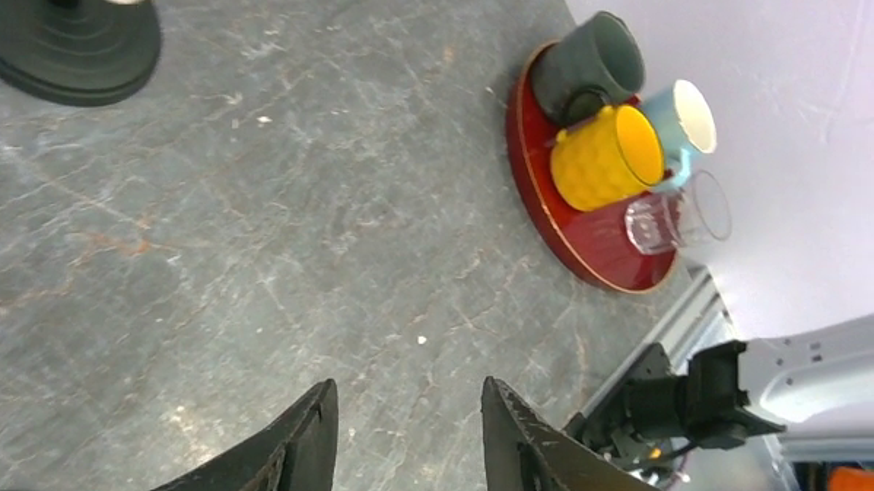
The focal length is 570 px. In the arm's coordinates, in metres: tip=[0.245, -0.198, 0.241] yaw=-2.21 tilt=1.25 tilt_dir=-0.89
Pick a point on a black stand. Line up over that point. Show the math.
Black stand: at (72, 48)
Spot straight below the gripper: (169, 442)
Error right in the image: about -0.085 m
Error up in the image: about 0.221 m
Image right, in the arm's axes = (cos(yaw), sin(yaw)) = (cos(-2.21), sin(-2.21)) = (-0.597, -0.803)
Image up, in the arm's axes = (-sin(yaw), cos(yaw)) = (0.803, -0.597)
Move = error right * image right + error up * image up = -0.085 * (-0.597, -0.803) + 0.221 * (0.803, -0.597) = (0.228, -0.064) m
Goal = tip + move = (0.245, -0.198) + (0.228, -0.064) = (0.473, -0.262) m
Distance to move = sqrt(0.228^2 + (-0.064)^2) = 0.237 m
Lined up before the move (within 0.02 m)? 0.237 >= 0.02, so no
